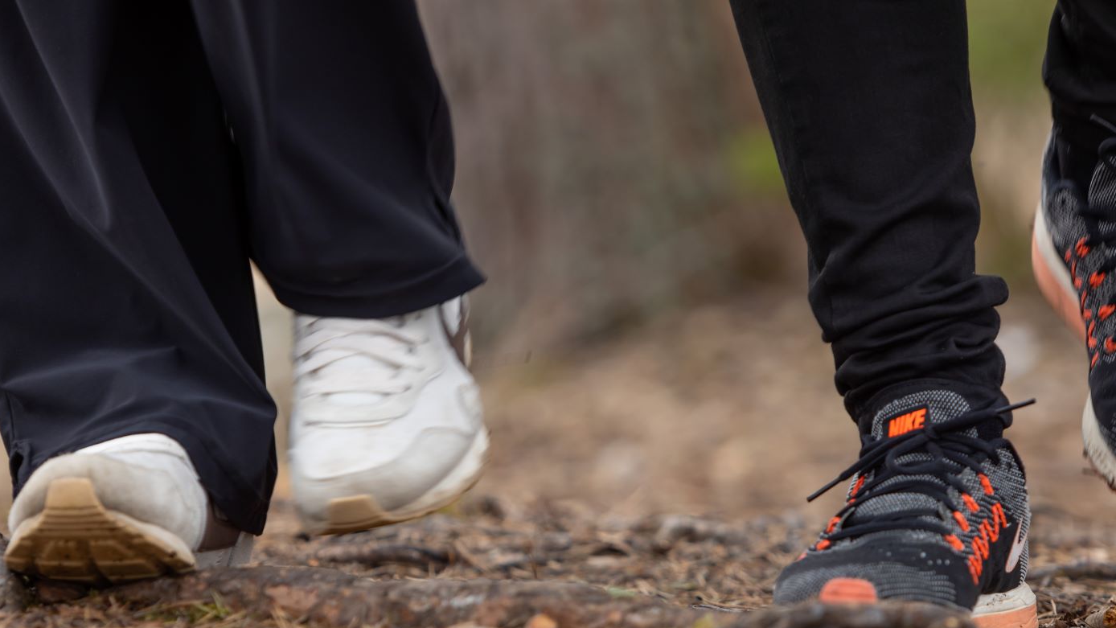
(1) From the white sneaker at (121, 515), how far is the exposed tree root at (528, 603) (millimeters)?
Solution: 209 mm
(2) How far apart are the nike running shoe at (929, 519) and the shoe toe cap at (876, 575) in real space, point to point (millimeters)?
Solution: 50 mm
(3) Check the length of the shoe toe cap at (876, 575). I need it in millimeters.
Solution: 95 mm
